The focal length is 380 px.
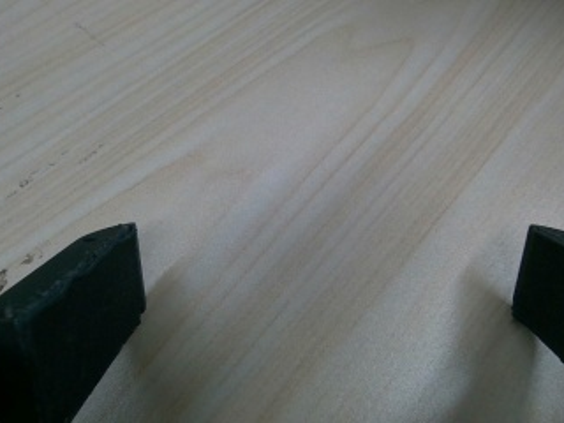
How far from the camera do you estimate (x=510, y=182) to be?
11.4 centimetres

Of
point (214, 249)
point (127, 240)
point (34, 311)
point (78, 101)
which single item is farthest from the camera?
point (78, 101)

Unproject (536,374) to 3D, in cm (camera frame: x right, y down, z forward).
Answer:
(6.3, 4.0, 9.1)

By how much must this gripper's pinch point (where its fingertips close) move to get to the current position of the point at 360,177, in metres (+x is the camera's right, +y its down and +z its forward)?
(0.011, -0.018, 0.003)

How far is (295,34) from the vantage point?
14.5 centimetres

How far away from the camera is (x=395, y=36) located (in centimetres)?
14.3

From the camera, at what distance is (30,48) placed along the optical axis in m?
0.145

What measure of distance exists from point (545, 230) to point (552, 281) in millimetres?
10

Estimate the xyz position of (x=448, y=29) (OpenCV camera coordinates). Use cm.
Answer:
(6.4, -7.0, 14.4)

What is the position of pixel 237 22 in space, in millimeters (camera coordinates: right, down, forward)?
(-17, -74, 149)

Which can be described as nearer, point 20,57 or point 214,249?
point 214,249

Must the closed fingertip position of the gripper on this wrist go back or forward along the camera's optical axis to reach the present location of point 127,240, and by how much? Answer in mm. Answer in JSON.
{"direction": "back", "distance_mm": 34}

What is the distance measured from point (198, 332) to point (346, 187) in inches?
2.29

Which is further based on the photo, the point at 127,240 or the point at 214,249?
the point at 214,249

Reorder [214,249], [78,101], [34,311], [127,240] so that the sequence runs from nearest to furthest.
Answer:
[34,311] → [127,240] → [214,249] → [78,101]

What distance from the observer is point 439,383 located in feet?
0.299

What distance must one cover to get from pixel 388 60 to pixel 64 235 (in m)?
0.121

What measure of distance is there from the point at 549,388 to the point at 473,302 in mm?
25

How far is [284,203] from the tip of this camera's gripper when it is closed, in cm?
1.6

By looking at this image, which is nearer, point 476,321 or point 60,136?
point 476,321

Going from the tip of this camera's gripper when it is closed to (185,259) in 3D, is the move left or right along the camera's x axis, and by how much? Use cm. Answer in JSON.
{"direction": "left", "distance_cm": 4.0}

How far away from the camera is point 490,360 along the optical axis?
0.305 feet

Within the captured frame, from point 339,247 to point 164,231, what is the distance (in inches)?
1.97

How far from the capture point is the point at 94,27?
14.9 centimetres

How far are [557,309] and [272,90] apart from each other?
0.103 metres

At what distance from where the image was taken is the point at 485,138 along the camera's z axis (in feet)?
0.399

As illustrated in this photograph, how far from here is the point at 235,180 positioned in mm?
118
